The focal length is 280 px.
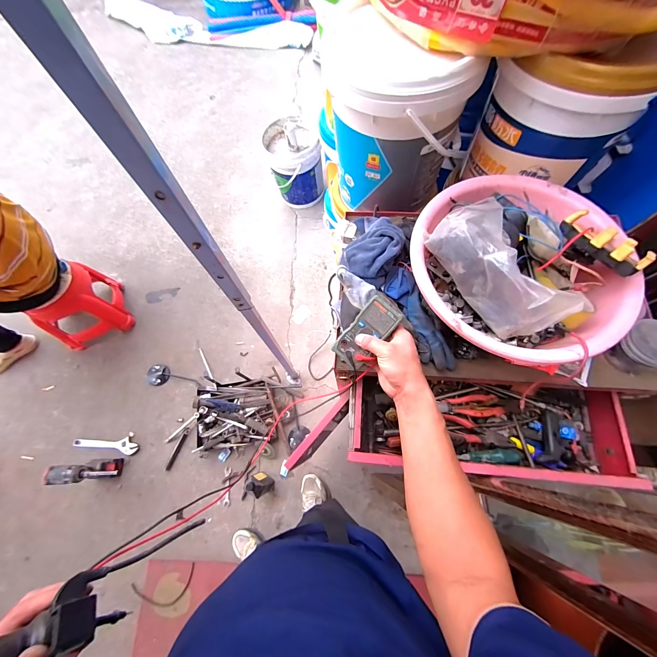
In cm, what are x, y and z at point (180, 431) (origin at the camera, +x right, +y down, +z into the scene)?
(-62.3, 43.3, 119.3)

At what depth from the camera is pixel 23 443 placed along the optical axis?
3.734 ft

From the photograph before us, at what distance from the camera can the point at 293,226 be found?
1552 millimetres

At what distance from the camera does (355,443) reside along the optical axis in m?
0.567

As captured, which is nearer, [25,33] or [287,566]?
[25,33]

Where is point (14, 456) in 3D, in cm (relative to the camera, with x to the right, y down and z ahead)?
(-122.8, 50.1, 111.2)

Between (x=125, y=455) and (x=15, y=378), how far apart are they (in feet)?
2.035

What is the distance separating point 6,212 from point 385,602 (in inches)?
49.66

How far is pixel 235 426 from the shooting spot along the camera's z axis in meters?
1.184

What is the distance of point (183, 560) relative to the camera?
103.5cm

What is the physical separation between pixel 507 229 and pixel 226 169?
1643 millimetres

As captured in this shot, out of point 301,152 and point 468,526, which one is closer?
point 468,526

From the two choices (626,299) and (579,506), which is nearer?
(579,506)

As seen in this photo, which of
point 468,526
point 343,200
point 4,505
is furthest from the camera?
point 4,505

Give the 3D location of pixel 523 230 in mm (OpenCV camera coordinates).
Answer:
(332, -166, 483)

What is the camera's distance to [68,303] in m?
1.113

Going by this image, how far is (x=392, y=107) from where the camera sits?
0.475 metres

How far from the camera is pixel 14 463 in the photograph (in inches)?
43.69

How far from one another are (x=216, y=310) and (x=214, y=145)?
1.002 meters

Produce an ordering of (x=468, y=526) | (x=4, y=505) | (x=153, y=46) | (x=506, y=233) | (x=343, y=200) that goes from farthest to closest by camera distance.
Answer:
(x=153, y=46) > (x=4, y=505) > (x=343, y=200) > (x=506, y=233) > (x=468, y=526)

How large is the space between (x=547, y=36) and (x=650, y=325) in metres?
0.465

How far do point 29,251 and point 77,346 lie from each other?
1.859 feet

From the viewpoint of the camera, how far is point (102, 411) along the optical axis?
1242 millimetres
